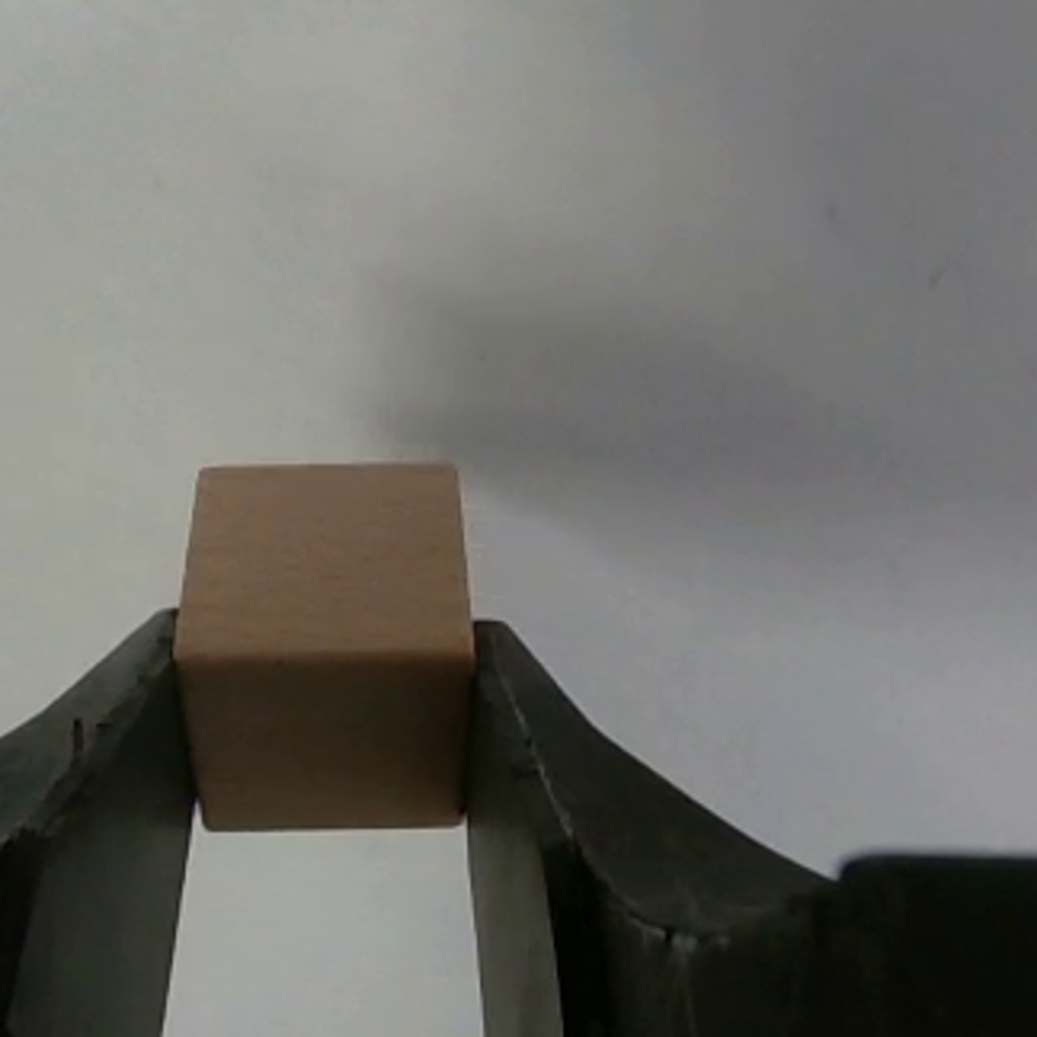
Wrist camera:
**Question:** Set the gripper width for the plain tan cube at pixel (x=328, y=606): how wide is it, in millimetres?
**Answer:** 30 millimetres

